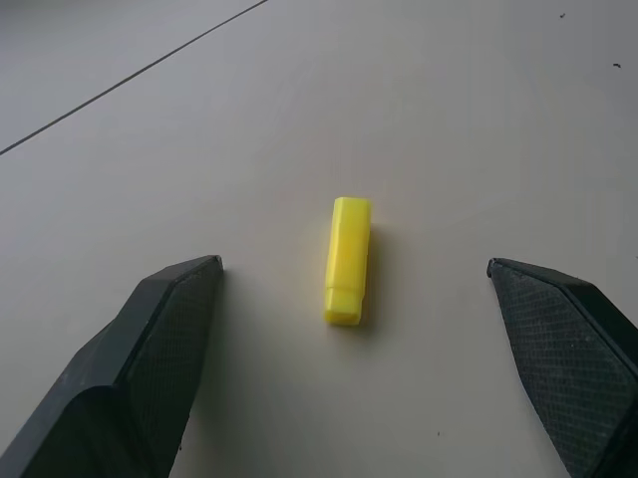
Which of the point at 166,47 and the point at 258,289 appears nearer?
the point at 258,289

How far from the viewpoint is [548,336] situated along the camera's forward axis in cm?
7.5

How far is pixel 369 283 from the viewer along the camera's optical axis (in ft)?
0.337

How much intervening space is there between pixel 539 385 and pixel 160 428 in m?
0.072

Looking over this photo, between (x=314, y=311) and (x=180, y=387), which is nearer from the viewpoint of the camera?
(x=180, y=387)

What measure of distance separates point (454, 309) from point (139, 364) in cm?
7.4

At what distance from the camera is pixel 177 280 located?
0.245 ft

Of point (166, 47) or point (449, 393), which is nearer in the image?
point (449, 393)

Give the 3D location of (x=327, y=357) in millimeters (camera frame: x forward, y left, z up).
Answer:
(93, -2, -28)

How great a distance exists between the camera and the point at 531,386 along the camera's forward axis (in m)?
0.081

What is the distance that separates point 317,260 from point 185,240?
3.6 cm

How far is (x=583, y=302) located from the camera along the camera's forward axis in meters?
0.068

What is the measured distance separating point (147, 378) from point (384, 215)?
7.5 cm

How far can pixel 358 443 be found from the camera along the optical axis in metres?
0.084

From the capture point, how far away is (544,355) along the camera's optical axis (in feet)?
0.250

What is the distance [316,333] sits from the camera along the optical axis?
9.6 cm

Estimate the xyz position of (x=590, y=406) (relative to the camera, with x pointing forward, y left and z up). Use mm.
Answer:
(63, -44, -27)

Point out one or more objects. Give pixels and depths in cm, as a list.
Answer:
- cap [348,259]: 9.4 cm
